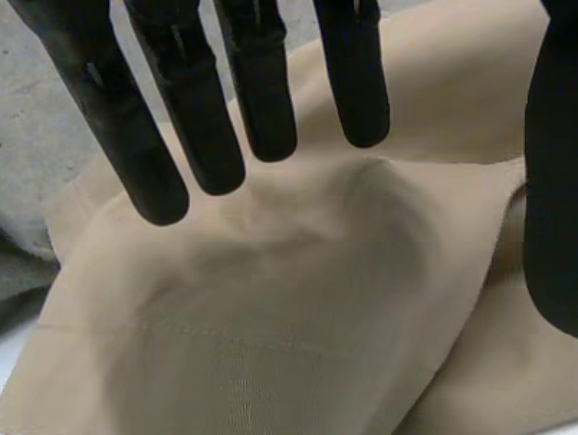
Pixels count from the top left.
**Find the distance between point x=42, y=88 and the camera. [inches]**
25.9 in, roughly.

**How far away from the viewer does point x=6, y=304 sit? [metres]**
About 0.382 m from the camera.

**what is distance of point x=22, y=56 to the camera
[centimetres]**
Point x=22, y=56 sits about 64.4 cm away.

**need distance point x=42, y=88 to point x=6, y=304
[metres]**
Roughly 0.347 m.

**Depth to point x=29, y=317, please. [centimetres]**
It's about 38.3 cm away.

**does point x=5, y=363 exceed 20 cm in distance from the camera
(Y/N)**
Y

